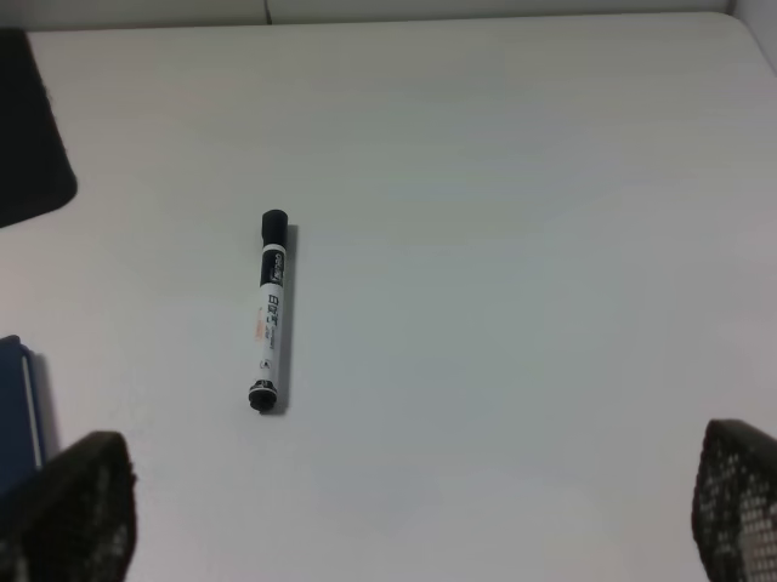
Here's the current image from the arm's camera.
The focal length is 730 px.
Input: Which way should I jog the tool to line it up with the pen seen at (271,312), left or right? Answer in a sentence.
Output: I'd say left.
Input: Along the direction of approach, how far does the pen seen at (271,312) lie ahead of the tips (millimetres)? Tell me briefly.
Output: Close to 295 mm.
